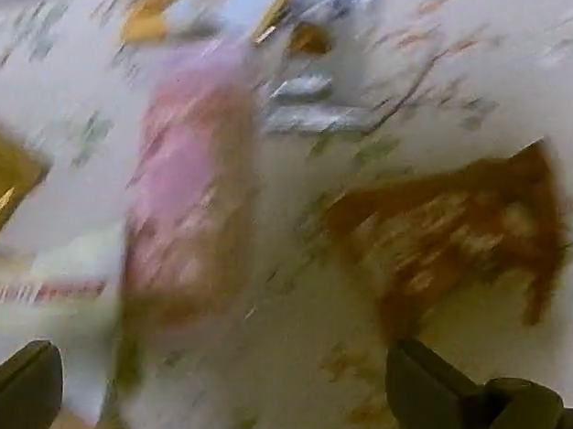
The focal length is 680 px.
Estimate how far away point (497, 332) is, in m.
0.185
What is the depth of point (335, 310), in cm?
20.2
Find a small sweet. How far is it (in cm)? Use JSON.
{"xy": [190, 219], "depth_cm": 20.1}
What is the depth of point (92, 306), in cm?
20.5
